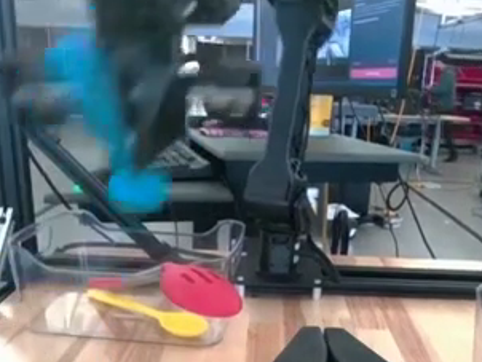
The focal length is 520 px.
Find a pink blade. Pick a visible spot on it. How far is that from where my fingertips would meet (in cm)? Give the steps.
Where the fingertips would meet: pixel (325, 347), depth ≈ 10.9 cm
Pink blade: pixel (198, 289), depth ≈ 47.8 cm
Ahead = object depth − fingertip depth = 47.8 − 10.9 = 36.9 cm
Right of the fingertips ≈ -8.1 cm
Down from the fingertips ≈ 0.9 cm
Distance = √(ahead² + right² + down²) = √(36.9² + (-8.1)² + 0.9²) = 37.8 cm
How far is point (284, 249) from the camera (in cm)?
73.1
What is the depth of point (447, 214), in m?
4.550
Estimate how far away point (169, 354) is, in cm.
56.2
